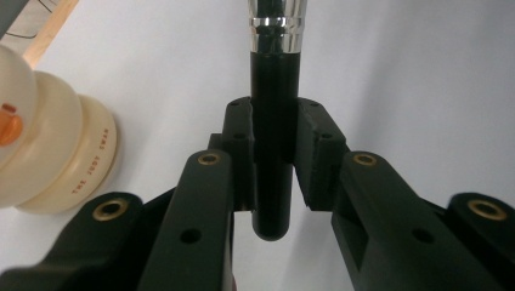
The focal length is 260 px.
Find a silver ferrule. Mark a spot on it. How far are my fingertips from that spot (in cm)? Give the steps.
Where the fingertips would meet: pixel (269, 134), depth ≈ 10.8 cm
Silver ferrule: pixel (276, 24), depth ≈ 9.2 cm
Forward = object depth − fingertip depth = 9.2 − 10.8 = -1.6 cm
Right of the fingertips ≈ 0.2 cm
Down from the fingertips ≈ -3.8 cm
Straight-line distance = √(forward² + right² + down²) = √((-1.6)² + 0.2² + (-3.8)²) = 4.1 cm
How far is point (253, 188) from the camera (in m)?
0.092
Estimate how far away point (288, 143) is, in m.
0.110
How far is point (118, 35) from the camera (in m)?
0.288
